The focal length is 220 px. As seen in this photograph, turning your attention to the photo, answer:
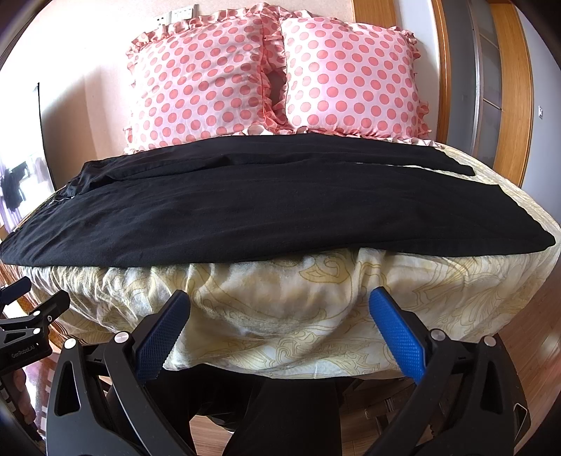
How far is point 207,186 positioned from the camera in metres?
0.23

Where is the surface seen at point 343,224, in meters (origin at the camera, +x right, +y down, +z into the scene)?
(0.041, -0.003, 0.137)

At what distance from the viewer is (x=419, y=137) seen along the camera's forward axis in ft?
1.67

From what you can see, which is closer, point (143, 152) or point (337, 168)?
point (337, 168)

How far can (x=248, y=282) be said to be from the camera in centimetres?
11.9

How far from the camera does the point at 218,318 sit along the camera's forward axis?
0.398 ft

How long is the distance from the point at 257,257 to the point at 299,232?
0.03 m

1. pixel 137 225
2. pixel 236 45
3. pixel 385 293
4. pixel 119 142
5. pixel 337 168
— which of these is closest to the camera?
pixel 385 293

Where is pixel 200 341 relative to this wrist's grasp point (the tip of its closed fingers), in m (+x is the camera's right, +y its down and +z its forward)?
(-0.058, 0.045, 0.002)

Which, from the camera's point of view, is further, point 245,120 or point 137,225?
point 245,120

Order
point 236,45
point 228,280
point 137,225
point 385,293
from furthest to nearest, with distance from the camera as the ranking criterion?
point 236,45, point 137,225, point 228,280, point 385,293

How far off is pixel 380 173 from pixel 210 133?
0.44 metres

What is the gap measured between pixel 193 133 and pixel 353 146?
0.40m

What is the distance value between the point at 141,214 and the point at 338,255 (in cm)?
18.7

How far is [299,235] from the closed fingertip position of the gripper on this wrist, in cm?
3.4

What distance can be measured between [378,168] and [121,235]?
11.60 inches

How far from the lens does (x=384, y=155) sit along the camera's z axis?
1.004 feet

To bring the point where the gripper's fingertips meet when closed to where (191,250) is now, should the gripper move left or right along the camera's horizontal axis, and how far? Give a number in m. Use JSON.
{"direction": "left", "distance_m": 0.058}

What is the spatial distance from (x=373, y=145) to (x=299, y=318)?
0.36 metres

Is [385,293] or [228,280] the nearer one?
[385,293]

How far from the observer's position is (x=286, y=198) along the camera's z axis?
183 mm

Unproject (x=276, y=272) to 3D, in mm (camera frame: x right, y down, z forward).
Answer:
(-2, 25, 123)

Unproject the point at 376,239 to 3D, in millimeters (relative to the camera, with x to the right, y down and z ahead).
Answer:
(59, 7, 123)

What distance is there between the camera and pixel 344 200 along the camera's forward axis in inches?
6.65

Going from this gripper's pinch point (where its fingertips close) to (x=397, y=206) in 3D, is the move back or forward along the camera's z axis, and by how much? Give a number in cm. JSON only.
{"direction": "forward", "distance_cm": 2.2}

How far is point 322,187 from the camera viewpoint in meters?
0.20

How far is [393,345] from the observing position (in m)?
0.07
